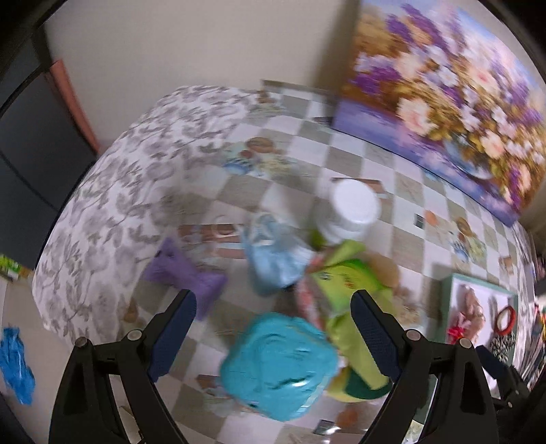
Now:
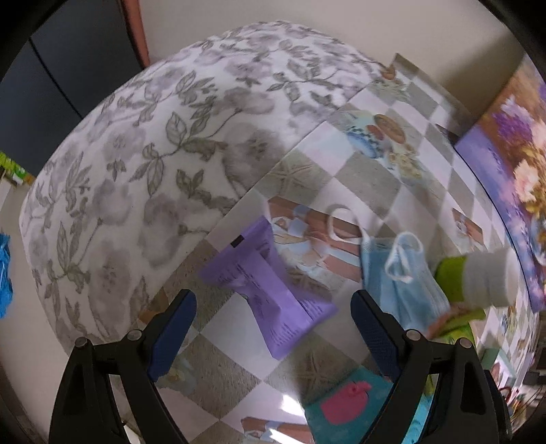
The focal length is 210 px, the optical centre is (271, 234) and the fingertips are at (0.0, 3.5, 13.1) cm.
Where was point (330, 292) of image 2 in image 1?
[224, 270]
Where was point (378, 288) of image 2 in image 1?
[252, 256]
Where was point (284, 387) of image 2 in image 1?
[214, 344]
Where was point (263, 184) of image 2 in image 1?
[173, 220]
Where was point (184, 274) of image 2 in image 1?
[142, 284]
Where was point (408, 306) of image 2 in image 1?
[276, 261]
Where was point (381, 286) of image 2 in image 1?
[254, 255]
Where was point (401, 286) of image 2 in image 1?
[266, 249]
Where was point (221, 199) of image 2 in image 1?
[152, 237]
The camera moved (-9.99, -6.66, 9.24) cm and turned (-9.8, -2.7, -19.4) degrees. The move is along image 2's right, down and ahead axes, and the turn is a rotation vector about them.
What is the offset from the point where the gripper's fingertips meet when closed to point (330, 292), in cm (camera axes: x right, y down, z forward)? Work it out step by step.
In image 1: (224, 270)
Lens distortion: small
Without the rotation = (224, 270) rotated by (9.8, 2.7, 19.4) degrees = (231, 219)
Parallax in x = 231 - 330 = -99 px
Pixels from centre = 231 - 271 = -40 px
Depth = (focal length × move right - pixels from centre × move ahead) / parallax = (210 × (-9.99) - (-40) × 9.24) / (-99) = (-2097.9 - (-369.6)) / (-99) = -1728.3 / (-99) = 17.5 cm
Right of the camera ≈ 5.2 cm
Down from the camera ≈ 5.1 cm
From the fingertips = (right, down, depth) - fingertips = (5.2, 5.1, 17.5) - (0.0, 3.5, 13.1) = (5.2, 1.6, 4.4) cm
Would closing now pinch that exact spot? no
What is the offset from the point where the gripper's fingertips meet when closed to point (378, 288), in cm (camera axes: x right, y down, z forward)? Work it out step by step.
In image 1: (252, 256)
Lens distortion: too large to triangulate
Depth ≈ 15.3 cm
Right of the camera ≈ 8.8 cm
Down from the camera ≈ 4.4 cm
From the fingertips = (right, down, depth) - fingertips = (8.8, 4.4, 15.3) - (0.0, 3.5, 13.1) = (8.8, 0.9, 2.2) cm
Would closing now pinch that exact spot? no
